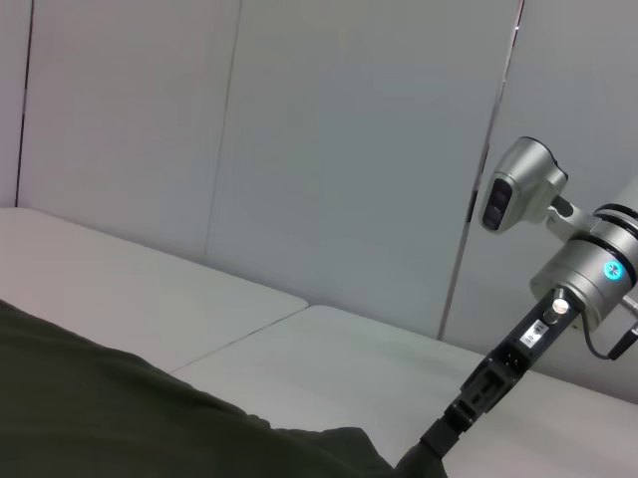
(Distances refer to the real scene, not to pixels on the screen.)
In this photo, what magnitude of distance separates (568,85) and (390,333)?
1.189 ft

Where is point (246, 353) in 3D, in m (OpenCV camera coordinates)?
(-0.069, 0.115, 0.635)

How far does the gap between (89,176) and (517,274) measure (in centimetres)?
68.6

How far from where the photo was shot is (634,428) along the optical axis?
0.630 meters

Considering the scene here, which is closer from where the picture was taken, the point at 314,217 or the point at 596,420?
the point at 596,420

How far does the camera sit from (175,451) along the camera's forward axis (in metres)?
0.435

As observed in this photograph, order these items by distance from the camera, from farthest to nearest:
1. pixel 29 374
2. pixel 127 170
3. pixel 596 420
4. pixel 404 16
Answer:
pixel 127 170
pixel 404 16
pixel 596 420
pixel 29 374

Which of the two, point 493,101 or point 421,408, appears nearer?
point 421,408

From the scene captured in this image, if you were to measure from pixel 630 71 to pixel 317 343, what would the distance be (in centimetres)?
45.6

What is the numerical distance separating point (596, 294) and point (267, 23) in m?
0.589

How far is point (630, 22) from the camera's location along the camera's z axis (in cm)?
66.0

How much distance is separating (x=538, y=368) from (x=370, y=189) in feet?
1.011

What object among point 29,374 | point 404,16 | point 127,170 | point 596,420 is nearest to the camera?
point 29,374

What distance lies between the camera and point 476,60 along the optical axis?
73.3 centimetres

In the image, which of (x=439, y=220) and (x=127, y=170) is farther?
(x=127, y=170)

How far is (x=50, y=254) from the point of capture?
2.763 feet

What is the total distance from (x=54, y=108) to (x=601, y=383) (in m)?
0.908

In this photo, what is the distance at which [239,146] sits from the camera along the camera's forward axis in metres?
0.889

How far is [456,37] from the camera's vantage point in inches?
29.10

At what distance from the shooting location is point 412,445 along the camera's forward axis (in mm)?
514

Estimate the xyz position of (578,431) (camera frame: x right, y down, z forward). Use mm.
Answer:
(260, 185, 598)

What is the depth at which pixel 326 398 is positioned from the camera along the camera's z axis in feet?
1.865

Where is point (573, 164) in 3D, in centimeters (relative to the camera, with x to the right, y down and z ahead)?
(29.9, -9.0, 70.2)
